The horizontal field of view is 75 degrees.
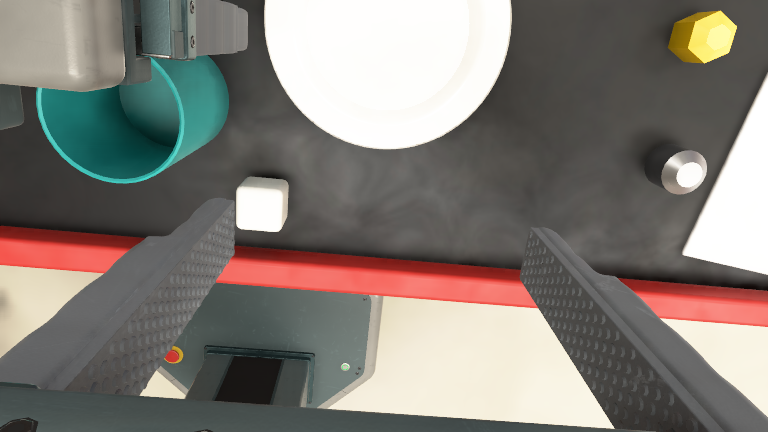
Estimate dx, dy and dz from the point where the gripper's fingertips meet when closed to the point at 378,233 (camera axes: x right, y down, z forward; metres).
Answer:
(-0.004, 0.005, 0.224)

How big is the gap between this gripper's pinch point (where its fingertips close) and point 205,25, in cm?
12.2

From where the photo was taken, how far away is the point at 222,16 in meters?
0.243

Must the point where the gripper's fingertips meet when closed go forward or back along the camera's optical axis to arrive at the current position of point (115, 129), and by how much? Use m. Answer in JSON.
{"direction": "forward", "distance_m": 0.160}

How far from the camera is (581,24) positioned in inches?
14.95

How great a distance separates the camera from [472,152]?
411 mm

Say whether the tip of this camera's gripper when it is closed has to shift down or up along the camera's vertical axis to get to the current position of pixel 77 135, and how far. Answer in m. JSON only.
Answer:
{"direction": "up", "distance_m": 0.062}

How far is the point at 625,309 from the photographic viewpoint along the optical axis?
14.2cm

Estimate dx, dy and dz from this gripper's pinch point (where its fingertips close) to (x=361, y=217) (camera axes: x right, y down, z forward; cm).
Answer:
(-1.8, -0.9, 21.9)

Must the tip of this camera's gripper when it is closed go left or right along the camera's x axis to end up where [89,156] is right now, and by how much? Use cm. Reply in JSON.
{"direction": "left", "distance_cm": 18.9}

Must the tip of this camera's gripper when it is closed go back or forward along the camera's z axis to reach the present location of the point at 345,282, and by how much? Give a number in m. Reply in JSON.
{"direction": "forward", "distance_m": 0.206}

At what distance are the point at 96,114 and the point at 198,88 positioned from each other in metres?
0.086

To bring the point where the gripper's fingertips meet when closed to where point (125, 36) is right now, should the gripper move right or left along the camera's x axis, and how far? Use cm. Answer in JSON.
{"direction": "left", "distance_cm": 9.0}

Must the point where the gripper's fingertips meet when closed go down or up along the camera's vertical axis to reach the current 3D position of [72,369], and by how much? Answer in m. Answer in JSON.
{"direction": "down", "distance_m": 0.019}

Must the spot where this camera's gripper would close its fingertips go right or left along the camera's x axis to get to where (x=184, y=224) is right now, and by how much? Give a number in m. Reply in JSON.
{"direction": "left", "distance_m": 0.067}

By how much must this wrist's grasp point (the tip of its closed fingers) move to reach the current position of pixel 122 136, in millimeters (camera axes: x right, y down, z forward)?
(-194, -69, 163)

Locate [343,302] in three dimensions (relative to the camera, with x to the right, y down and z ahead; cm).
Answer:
(-9.2, 19.6, 113.0)

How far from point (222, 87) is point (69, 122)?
0.105m

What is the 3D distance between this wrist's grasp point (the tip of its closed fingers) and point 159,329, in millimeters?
98

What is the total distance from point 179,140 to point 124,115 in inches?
4.77
